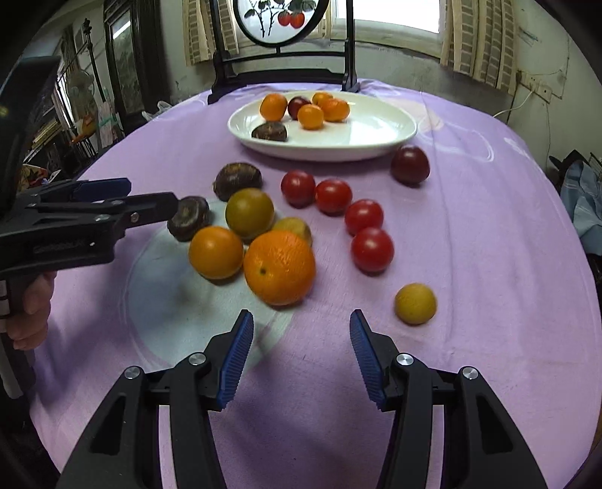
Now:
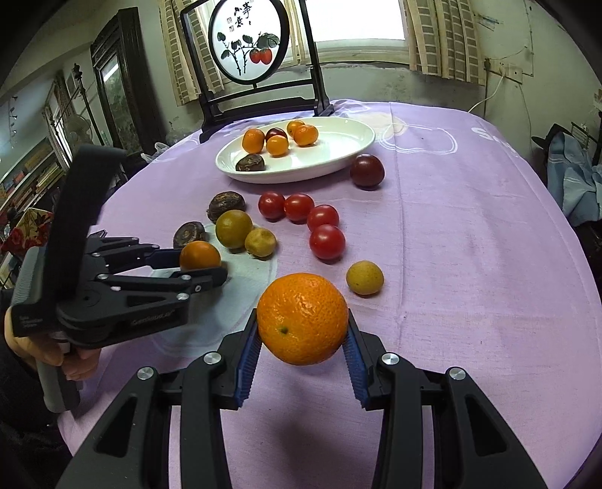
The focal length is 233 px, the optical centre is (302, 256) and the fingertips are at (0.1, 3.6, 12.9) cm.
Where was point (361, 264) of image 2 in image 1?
[415, 288]
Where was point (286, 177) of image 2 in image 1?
[313, 155]
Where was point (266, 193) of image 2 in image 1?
[292, 172]
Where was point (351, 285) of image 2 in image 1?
[400, 311]
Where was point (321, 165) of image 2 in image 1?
[357, 148]
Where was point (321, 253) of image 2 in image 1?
[366, 263]
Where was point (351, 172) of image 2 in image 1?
[393, 162]
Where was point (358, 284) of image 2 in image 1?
[412, 314]
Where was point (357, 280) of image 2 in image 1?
[411, 308]
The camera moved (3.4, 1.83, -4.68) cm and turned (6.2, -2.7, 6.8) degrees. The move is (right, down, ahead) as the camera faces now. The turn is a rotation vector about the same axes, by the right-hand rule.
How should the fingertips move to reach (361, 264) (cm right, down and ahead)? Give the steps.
In image 1: (415, 288)
Lens distortion: too large to triangulate
Depth by eye ≈ 16.6 cm
Right of the camera = (x - centre x) * depth / focal length = (361 - 302) * 16.6 / 233 = 4.2 cm
Down from the camera = (y - centre y) * depth / focal length = (264 - 256) * 16.6 / 233 = 0.6 cm
From the fingertips = (right, down, depth) - fingertips = (4.2, 0.6, 16.6) - (0.1, 3.6, 12.9) = (4.1, -3.0, 3.7) cm
Would the fingertips close on that exact spot? no
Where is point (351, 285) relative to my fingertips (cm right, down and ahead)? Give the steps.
In image 1: (400, 311)
Lens distortion: too large to triangulate
Depth by eye ≈ 16.6 cm
Right of the camera = (x - centre x) * depth / focal length = (351 - 302) * 16.6 / 233 = 3.5 cm
Down from the camera = (y - centre y) * depth / focal length = (285 - 256) * 16.6 / 233 = 2.1 cm
From the fingertips = (right, down, depth) - fingertips = (3.5, 2.1, 16.6) - (0.1, 3.6, 12.9) = (3.4, -1.5, 3.7) cm
Would the fingertips close on that exact spot? no
